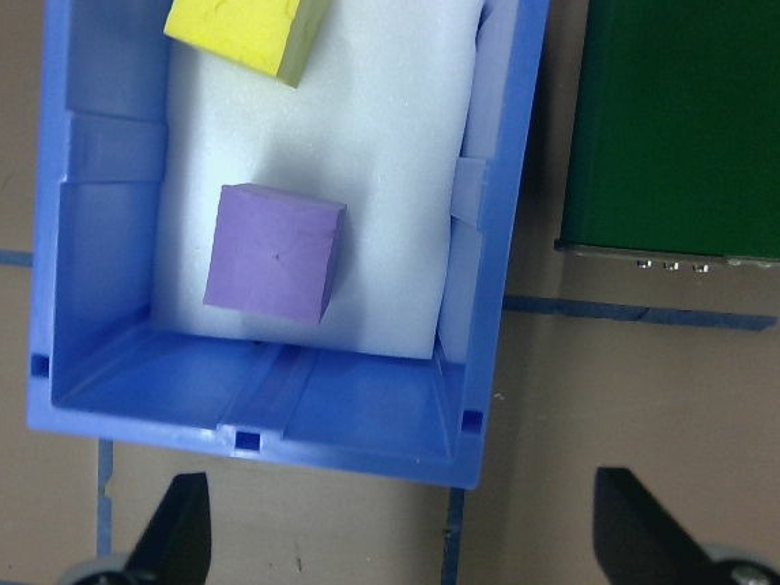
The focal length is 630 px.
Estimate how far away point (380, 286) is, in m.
0.37
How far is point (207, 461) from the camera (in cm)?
43.2
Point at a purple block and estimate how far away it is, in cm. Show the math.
Position in the image: (277, 237)
Endpoints: (213, 241), (334, 263)
Size in the image = √((334 - 213)² + (263 - 241)²) = 123 px
True size ≈ 6.1 cm
Distance = focal length · true size / size in the image = 630 · 6.1 / 123 = 31.2 cm
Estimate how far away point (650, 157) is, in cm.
31.4
